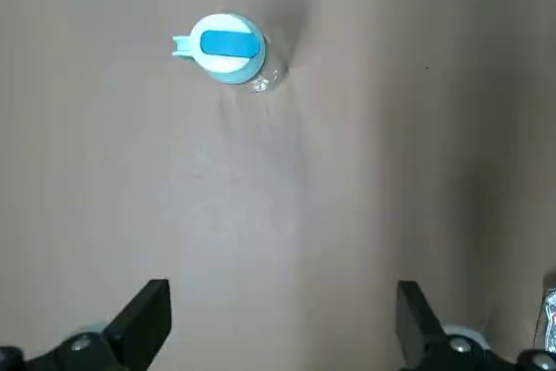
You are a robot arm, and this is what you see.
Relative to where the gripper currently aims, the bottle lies 6.7 cm to the left and 13.3 cm up.
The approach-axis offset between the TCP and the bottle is 20.8 cm.
